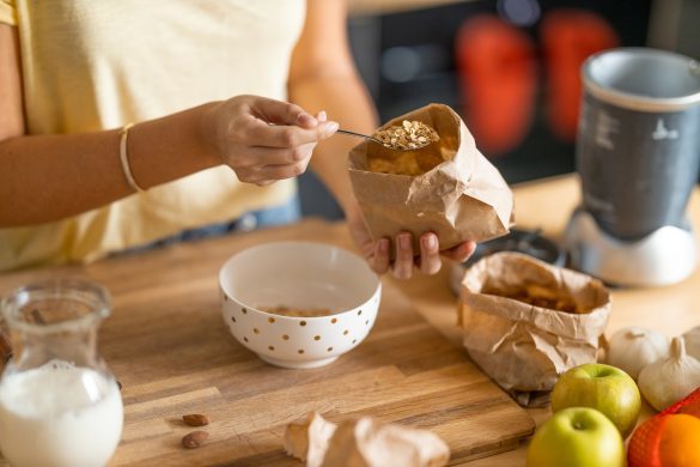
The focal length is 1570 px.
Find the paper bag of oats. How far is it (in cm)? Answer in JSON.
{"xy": [431, 183], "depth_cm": 141.8}
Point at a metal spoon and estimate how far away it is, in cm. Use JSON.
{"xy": [384, 144], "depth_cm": 146.6}
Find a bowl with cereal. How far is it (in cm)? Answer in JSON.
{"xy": [298, 302], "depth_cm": 160.3}
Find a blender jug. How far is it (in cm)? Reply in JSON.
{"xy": [635, 165], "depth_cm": 161.6}
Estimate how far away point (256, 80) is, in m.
1.720
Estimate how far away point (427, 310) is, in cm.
162.1
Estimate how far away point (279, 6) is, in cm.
167.4
